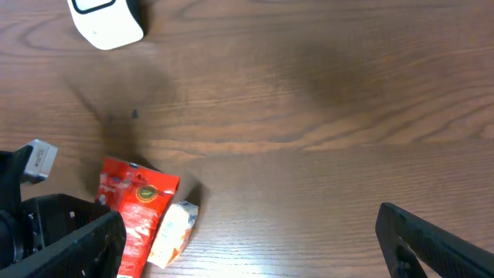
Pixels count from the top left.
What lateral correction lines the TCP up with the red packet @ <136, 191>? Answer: left by 15.0 centimetres
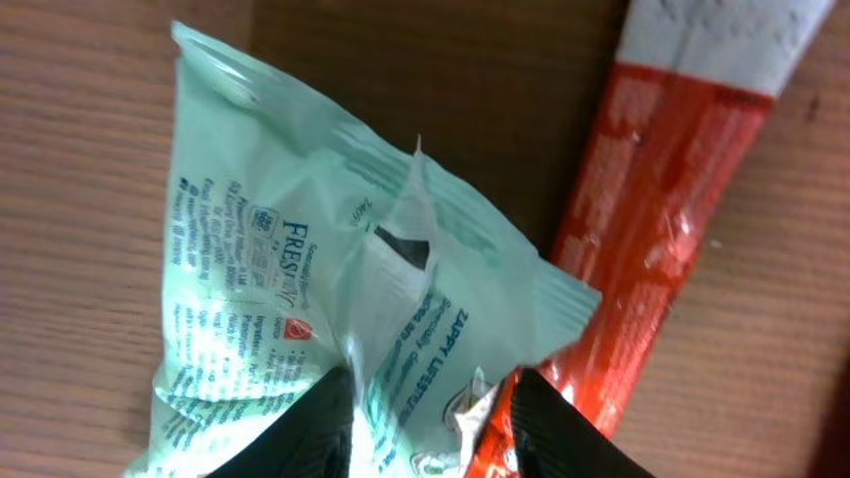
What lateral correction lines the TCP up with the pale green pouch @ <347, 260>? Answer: left by 1.4 centimetres
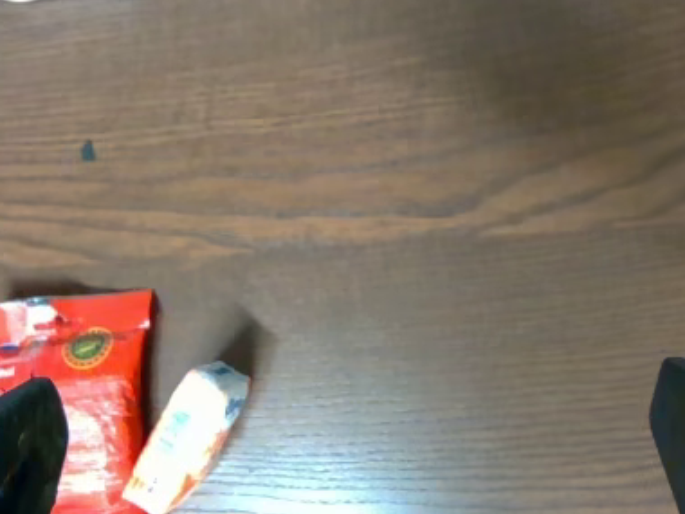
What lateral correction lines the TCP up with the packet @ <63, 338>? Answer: left by 16.8 centimetres
